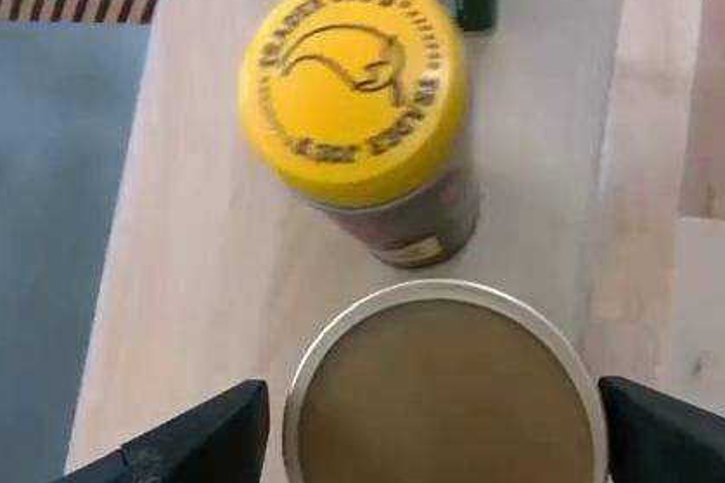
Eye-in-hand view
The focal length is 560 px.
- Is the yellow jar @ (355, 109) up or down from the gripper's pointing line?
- up
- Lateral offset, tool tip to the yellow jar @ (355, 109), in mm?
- 16mm to the left
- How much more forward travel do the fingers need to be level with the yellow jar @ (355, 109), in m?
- 0.022m
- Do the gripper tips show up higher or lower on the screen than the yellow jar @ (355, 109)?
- lower
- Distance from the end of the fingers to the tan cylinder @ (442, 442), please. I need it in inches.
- 0.5in
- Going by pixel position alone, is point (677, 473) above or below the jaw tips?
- below
